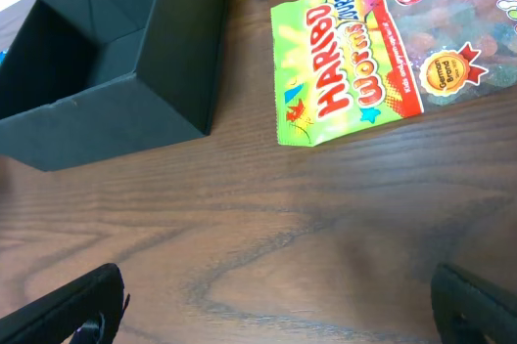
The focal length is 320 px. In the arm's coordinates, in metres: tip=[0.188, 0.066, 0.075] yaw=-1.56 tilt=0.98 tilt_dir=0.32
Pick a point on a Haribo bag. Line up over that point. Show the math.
Haribo bag: at (412, 61)
Spot straight below the gripper: (341, 309)
Error right in the picture ≈ 0.059 m
Error up in the picture ≈ 0.135 m
Picture right, in the arm's axes = (cos(yaw), sin(yaw)) = (cos(-1.56), sin(-1.56)) = (0.011, -1.000)
Picture up, in the arm's axes = (-sin(yaw), cos(yaw)) = (1.000, 0.011)
Move = error right · picture right + error up · picture up = 0.059 · (0.011, -1.000) + 0.135 · (1.000, 0.011) = (0.136, -0.058) m
New position = tip + move = (0.188, 0.066) + (0.136, -0.058) = (0.324, 0.008) m
Length of the move = √(0.136² + (-0.058)²) = 0.148 m
Already lined up (within 0.02 m)? 0.148 ≥ 0.02, so no
